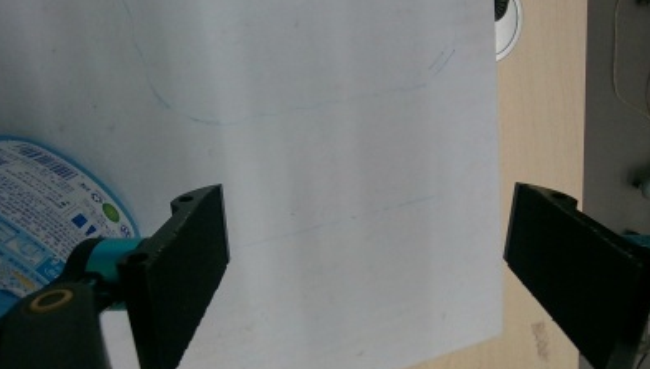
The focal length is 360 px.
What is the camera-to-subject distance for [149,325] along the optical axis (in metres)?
0.07

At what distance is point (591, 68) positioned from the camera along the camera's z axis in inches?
41.37

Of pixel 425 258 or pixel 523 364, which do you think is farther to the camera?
pixel 523 364

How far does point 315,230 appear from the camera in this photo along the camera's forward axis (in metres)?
0.22

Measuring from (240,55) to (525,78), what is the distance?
205mm

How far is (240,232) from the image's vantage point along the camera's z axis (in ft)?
0.70

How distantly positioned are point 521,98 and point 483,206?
88mm

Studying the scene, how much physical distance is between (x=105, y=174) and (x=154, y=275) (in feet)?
0.50

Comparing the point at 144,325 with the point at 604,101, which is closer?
the point at 144,325

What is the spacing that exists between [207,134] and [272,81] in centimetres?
4.6

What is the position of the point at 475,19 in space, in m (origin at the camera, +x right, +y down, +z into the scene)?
(0.093, -0.102, 0.218)

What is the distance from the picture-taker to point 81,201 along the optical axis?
0.16m

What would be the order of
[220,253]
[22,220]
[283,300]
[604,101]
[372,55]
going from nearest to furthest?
[220,253] < [22,220] < [372,55] < [283,300] < [604,101]

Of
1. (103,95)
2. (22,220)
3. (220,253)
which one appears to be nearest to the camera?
(220,253)

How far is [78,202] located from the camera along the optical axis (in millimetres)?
156

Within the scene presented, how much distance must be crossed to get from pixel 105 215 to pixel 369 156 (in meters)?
0.14

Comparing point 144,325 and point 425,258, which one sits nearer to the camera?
point 144,325

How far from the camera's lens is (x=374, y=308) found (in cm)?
24.6

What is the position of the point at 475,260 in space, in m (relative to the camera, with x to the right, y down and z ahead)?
(0.109, 0.055, 0.259)

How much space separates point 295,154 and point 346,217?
0.170 feet

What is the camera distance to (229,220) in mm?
209

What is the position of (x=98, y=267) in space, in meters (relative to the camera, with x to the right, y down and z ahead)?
(-0.045, 0.017, 0.072)

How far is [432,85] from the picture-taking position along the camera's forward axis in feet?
0.72
